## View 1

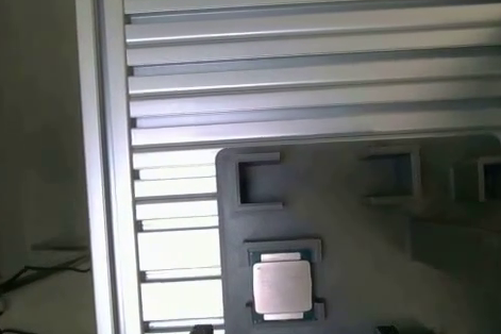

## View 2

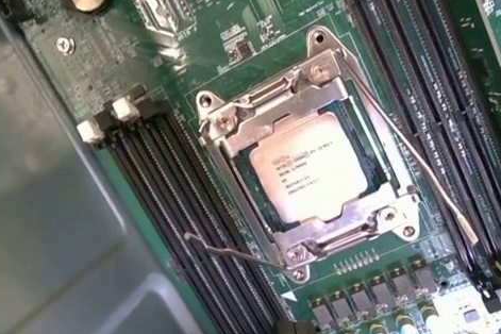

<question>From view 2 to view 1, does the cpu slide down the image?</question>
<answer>yes</answer>
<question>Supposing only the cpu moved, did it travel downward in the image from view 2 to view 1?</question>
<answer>yes</answer>
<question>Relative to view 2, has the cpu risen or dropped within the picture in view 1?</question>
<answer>dropped</answer>
